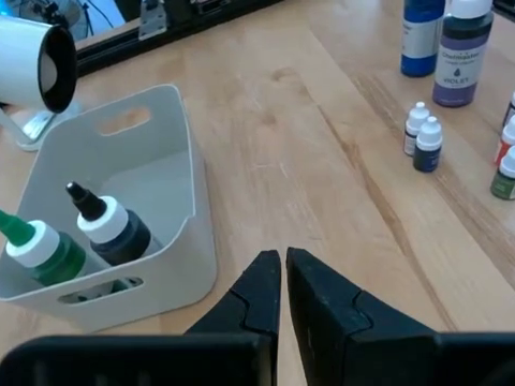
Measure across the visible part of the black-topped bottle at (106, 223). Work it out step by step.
Actual size ≈ 2.9 cm
Endpoints: (90, 240), (123, 207)
Size in the image = √((123 - 90)² + (240 - 207)²) = 47 px
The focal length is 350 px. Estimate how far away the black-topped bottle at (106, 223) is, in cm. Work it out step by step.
Depth = focal length · actual size / size in the image = 350 · 2.9 / 47 = 21.6 cm
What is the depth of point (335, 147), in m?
0.341
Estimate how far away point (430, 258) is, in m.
0.245
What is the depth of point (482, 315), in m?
0.214
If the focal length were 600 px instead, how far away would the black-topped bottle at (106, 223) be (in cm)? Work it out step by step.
Depth = focal length · actual size / size in the image = 600 · 2.9 / 47 = 37.0 cm
